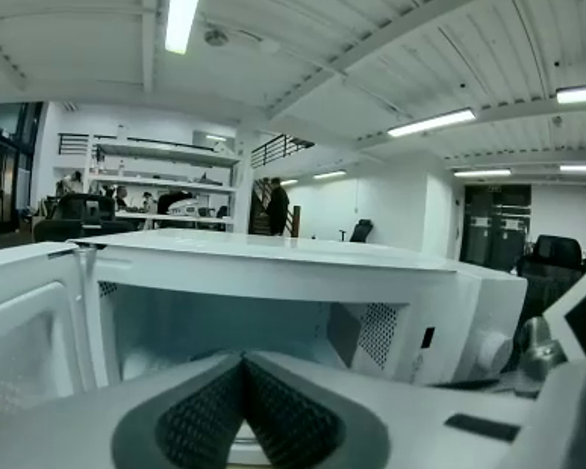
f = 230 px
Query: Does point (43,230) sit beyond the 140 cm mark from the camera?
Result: no
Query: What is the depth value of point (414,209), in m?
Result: 4.787 m
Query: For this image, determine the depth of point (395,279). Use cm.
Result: 19.9 cm
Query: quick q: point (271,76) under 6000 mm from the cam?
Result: yes
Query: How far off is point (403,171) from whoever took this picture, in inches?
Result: 192.7 in
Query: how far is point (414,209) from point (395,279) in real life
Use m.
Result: 5.251 m
